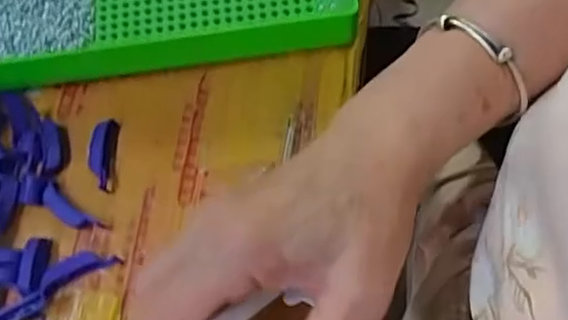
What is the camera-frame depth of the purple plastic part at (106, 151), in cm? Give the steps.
Edges: (109, 118), (102, 191)
Real size parallel to the image plane ≈ 4.1 cm
Size in the image = √((109 - 102)² + (191 - 118)²) = 73 px
Focal length ≈ 620 px
Depth = focal length · real size / size in the image = 620 · 4.1 / 73 = 34.8 cm
